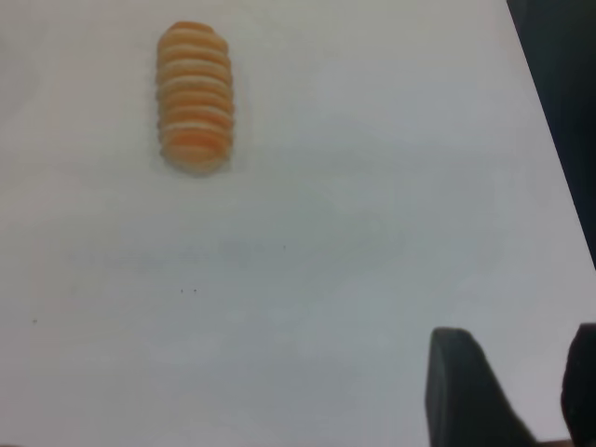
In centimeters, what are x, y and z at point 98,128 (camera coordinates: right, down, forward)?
(-16.8, -8.6, 49.3)

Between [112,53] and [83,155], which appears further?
[112,53]

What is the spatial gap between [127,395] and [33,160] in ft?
0.700

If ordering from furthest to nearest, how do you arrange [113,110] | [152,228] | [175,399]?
[113,110]
[152,228]
[175,399]

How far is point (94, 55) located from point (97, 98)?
50 mm

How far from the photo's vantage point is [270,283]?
0.442 metres

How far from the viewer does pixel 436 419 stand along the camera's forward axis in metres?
0.117

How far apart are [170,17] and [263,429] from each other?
393 mm

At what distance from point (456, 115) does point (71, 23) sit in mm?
373

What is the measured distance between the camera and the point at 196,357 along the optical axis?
1.354 feet

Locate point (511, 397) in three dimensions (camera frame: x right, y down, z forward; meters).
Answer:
(0.159, 0.124, 0.417)

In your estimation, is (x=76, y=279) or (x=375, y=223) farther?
(x=375, y=223)

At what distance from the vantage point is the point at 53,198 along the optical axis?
460mm

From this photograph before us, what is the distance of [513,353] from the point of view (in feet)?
1.418

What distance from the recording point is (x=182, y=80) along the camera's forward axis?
1.552 ft

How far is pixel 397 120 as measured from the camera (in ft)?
1.714

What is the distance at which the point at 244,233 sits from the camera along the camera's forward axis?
46.0 cm
